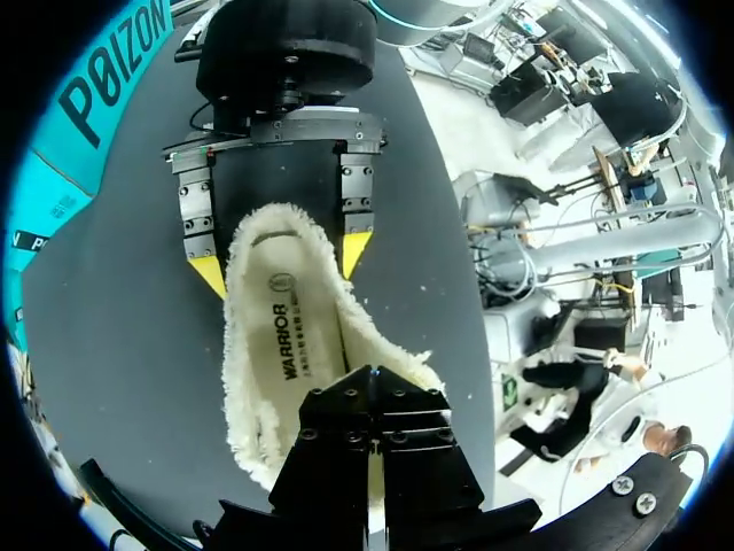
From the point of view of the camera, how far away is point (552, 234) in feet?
4.14

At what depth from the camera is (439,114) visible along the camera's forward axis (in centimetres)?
117.3

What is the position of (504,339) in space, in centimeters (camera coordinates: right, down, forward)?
(50.2, 21.8, 82.3)

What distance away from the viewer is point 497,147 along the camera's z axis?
131.0 centimetres

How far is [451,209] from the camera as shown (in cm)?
22.8

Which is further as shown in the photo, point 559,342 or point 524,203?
point 559,342

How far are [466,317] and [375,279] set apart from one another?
9.9 cm

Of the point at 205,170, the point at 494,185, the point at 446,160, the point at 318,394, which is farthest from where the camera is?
the point at 446,160

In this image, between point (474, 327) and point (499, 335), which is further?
point (499, 335)

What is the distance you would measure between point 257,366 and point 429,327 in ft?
0.47

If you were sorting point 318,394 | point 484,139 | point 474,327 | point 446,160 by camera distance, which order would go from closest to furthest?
point 318,394 → point 474,327 → point 446,160 → point 484,139

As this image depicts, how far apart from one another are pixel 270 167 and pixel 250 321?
12.7 centimetres

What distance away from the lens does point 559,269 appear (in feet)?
2.65

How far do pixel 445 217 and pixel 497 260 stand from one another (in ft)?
2.70

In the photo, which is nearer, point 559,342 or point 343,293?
point 343,293

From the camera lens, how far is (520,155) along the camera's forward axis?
4.550ft

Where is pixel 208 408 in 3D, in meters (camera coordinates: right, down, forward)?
(-0.133, 0.101, 0.142)

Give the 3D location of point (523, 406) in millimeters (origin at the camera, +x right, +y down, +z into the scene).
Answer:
(992, 823, 1229)

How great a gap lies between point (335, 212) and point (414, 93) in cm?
20.2

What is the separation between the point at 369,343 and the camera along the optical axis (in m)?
0.12

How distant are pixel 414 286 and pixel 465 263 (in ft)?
0.20

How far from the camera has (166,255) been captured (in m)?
0.14

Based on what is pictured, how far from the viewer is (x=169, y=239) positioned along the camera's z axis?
143 mm
